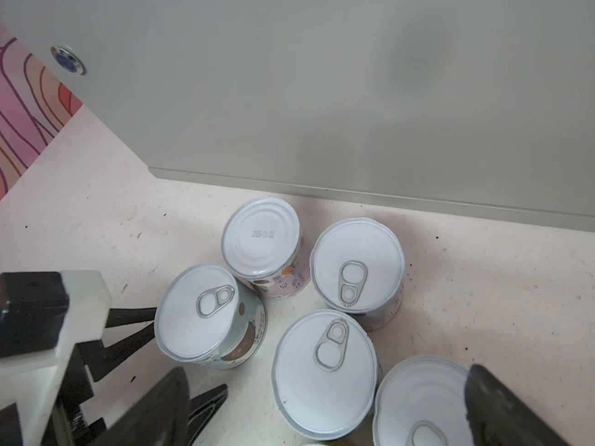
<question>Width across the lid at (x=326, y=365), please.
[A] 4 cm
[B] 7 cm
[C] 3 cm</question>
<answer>[B]</answer>
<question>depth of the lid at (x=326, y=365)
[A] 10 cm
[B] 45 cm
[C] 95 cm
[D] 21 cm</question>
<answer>[D]</answer>
